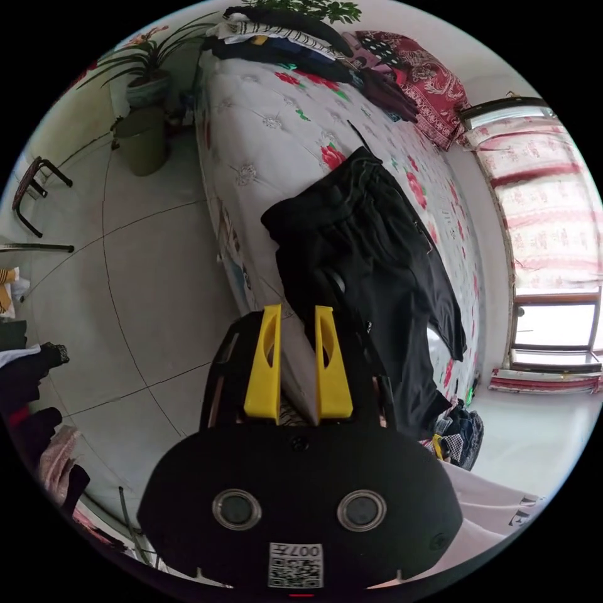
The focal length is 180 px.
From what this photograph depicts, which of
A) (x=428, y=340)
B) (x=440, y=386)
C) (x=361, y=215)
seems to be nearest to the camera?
(x=361, y=215)

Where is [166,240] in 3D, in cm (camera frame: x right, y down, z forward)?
(-71.8, -34.2, 72.1)

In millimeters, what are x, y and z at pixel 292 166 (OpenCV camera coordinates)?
(-17, -199, 206)

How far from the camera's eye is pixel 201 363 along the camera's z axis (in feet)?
2.703

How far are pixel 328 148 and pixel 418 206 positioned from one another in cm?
36.0

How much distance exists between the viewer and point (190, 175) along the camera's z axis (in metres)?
0.749

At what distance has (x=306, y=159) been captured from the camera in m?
0.217

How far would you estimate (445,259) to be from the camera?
21.39 inches

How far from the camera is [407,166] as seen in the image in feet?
1.440

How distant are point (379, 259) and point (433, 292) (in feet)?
0.954

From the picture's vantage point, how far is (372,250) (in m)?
0.254

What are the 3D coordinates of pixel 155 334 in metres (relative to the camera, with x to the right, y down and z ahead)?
(-0.753, 0.145, 0.699)

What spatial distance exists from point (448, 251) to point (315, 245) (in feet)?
2.418

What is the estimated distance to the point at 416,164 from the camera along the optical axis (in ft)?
1.654

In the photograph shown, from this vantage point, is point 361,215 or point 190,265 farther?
point 190,265

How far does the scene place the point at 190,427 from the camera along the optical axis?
747 mm

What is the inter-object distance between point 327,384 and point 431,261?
20.67 inches

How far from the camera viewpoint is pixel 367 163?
0.266 meters

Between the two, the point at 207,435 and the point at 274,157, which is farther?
the point at 274,157

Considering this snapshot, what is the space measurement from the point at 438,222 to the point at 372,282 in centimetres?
59.9

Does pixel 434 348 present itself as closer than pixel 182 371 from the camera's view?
Yes

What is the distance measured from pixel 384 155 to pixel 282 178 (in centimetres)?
39.3

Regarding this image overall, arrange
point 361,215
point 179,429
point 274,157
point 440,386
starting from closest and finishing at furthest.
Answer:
1. point 274,157
2. point 361,215
3. point 440,386
4. point 179,429
